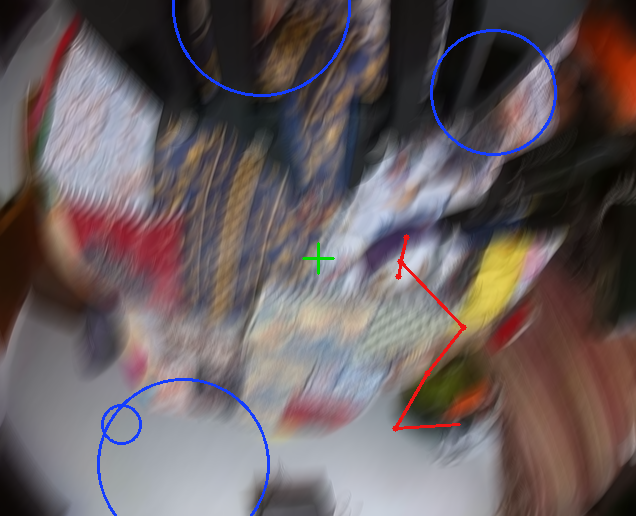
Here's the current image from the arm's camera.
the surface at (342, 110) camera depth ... 18 centimeters
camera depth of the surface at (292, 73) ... 15 centimeters
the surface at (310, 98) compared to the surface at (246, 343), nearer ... The surface at (310, 98)
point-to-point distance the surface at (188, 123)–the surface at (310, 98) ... 14 centimeters
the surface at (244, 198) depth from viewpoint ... 22 centimeters
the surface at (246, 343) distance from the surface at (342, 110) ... 39 centimeters
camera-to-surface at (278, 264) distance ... 27 centimeters
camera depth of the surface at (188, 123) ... 6 centimeters
